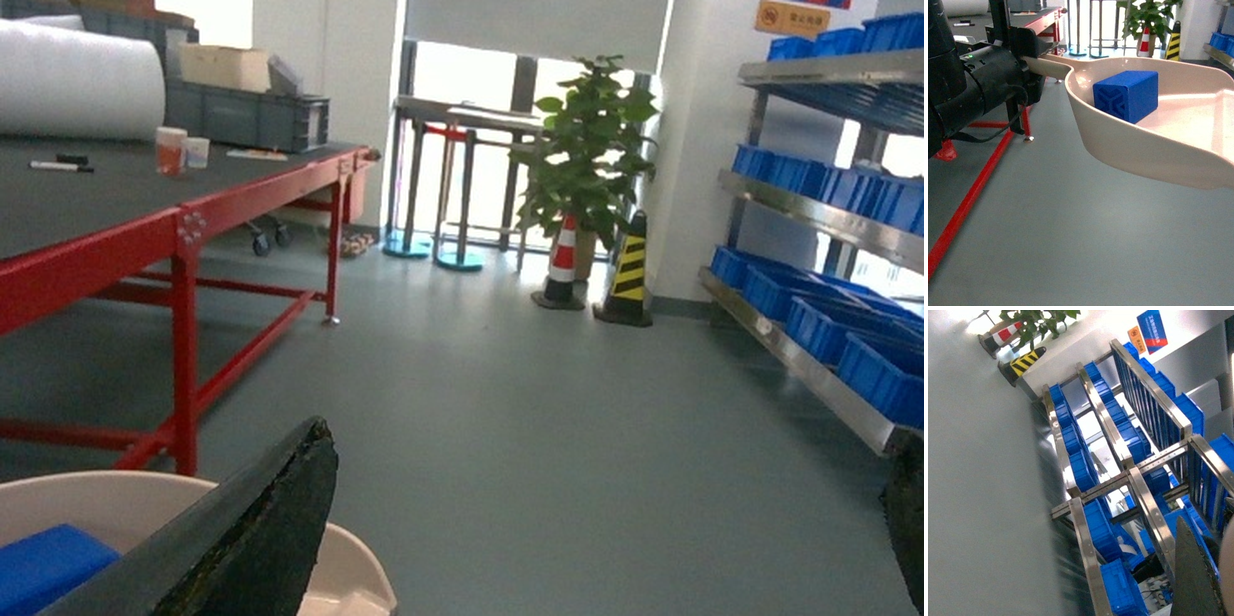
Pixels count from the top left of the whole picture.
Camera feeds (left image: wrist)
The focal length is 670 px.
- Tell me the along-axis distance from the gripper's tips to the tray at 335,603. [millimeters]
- 115 mm.
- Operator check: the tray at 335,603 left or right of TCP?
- Left.
